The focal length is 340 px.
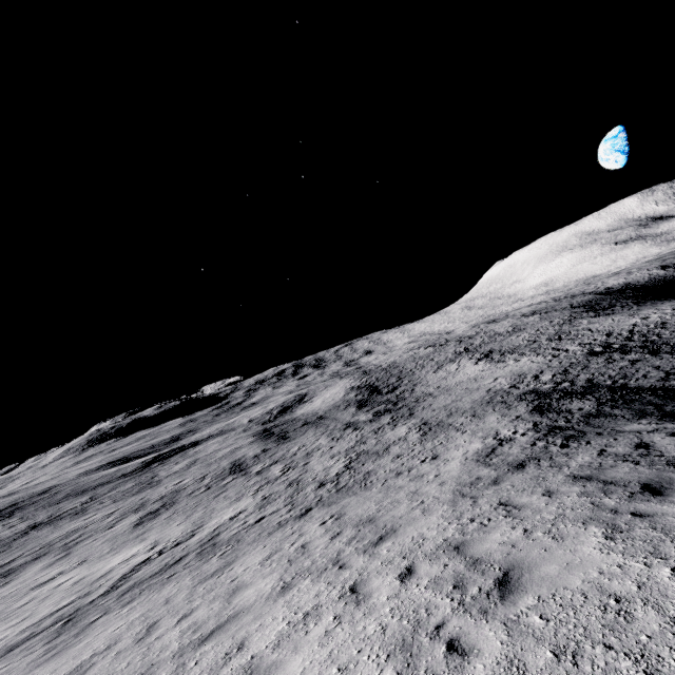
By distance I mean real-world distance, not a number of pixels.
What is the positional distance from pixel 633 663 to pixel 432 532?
5.03m

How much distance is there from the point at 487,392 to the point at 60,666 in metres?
30.1

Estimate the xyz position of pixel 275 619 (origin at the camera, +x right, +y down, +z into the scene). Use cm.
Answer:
(-117, 536, 641)

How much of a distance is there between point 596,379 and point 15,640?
33.0m

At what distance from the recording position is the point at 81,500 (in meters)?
40.2

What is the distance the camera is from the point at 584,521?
6.02 meters

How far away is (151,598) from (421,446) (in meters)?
14.1

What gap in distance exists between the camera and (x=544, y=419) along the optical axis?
17844 mm

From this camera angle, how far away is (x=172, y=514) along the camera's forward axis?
23359mm

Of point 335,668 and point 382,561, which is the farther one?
point 382,561

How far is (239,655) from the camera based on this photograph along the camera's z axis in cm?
566

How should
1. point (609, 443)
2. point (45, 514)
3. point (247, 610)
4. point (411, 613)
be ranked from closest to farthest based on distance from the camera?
point (411, 613) < point (247, 610) < point (609, 443) < point (45, 514)

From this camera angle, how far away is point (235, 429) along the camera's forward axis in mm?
63469

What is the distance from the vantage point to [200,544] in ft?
48.9

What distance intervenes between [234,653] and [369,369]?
74.0 meters

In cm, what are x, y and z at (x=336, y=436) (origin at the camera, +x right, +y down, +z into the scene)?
(-5, 915, 3133)

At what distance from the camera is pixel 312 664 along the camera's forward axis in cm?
467

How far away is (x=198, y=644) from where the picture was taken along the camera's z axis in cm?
661

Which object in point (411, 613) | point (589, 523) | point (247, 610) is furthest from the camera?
point (247, 610)

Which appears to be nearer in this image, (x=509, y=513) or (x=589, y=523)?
(x=589, y=523)

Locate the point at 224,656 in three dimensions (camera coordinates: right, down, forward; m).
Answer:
(-1.96, 5.51, 5.83)

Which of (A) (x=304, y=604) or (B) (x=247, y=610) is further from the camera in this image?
(B) (x=247, y=610)

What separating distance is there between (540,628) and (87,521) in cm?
3821
